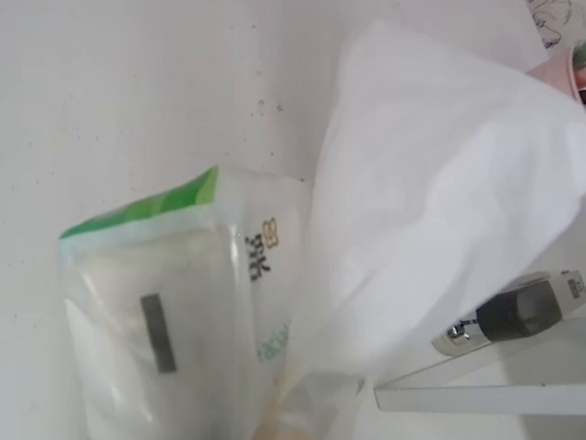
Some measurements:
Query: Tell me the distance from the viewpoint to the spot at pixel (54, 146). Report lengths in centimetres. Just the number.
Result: 24.9
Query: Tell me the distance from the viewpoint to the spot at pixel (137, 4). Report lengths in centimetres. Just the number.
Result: 30.6
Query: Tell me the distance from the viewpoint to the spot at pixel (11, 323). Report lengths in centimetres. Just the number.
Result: 21.7
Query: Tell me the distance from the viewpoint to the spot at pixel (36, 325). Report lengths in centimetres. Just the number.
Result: 22.3
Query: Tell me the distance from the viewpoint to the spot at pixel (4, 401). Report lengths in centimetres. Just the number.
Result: 20.8
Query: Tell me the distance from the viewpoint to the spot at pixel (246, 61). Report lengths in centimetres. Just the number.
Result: 34.6
